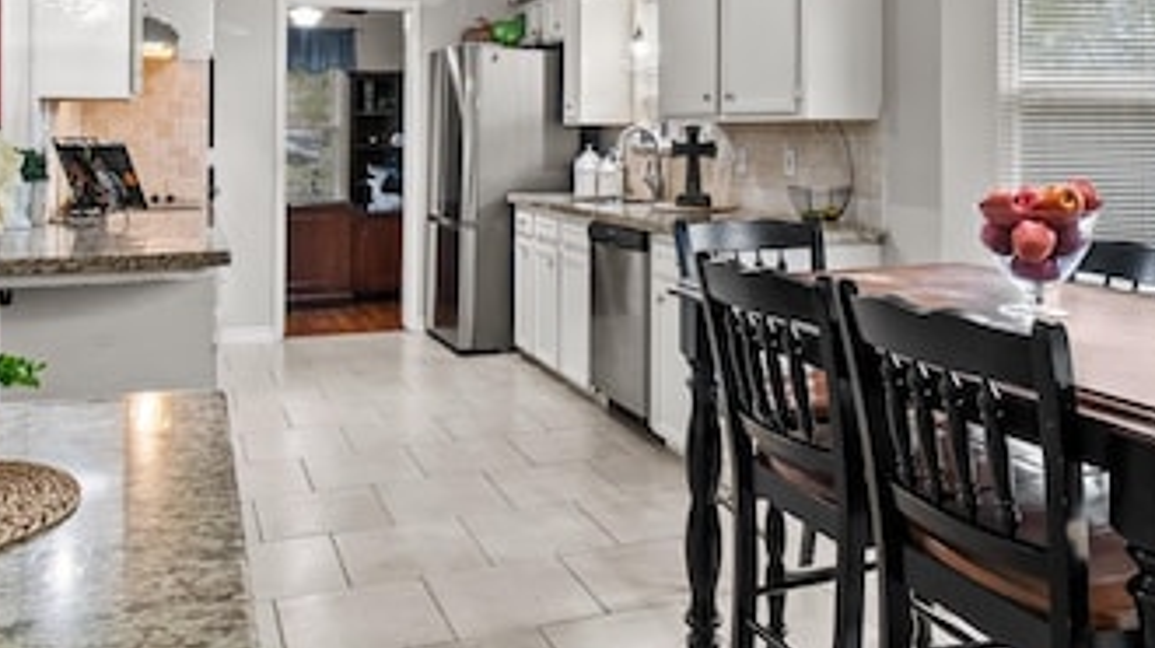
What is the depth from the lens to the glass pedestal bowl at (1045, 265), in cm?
224.0
